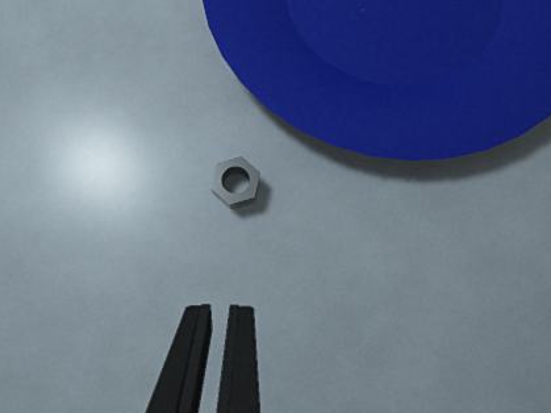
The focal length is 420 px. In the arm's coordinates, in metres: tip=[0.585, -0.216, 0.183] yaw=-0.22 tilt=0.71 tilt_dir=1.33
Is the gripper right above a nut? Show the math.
Nut: at (232, 170)
Where the gripper would land if it went straight down: (238, 313)
Error right in the image ~ -0.004 m
Error up in the image ~ 0.062 m
Image right, in the arm's axes = (cos(yaw), sin(yaw)) = (cos(-0.22), sin(-0.22)) = (0.976, -0.218)
Image up, in the arm's axes = (-sin(yaw), cos(yaw)) = (0.218, 0.976)
Move = error right * image right + error up * image up = -0.004 * (0.976, -0.218) + 0.062 * (0.218, 0.976) = (0.010, 0.061) m
New position = tip + move = (0.585, -0.216) + (0.010, 0.061) = (0.595, -0.155) m
Length of the move = sqrt(0.010**2 + 0.061**2) = 0.062 m
Lined up (within 0.02 m)? 0.062 >= 0.02, so no
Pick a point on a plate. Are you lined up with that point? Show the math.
Plate: at (404, 15)
Where the gripper would land if it went straight down: (238, 313)
Error right in the image ~ 0.078 m
Error up in the image ~ 0.142 m
Image right, in the arm's axes = (cos(yaw), sin(yaw)) = (cos(-0.22), sin(-0.22)) = (0.976, -0.218)
Image up, in the arm's axes = (-sin(yaw), cos(yaw)) = (0.218, 0.976)
Move = error right * image right + error up * image up = 0.078 * (0.976, -0.218) + 0.142 * (0.218, 0.976) = (0.107, 0.122) m
New position = tip + move = (0.585, -0.216) + (0.107, 0.122) = (0.692, -0.094) m
Length of the move = sqrt(0.107**2 + 0.122**2) = 0.162 m
Lined up (within 0.02 m)? 0.162 >= 0.02, so no
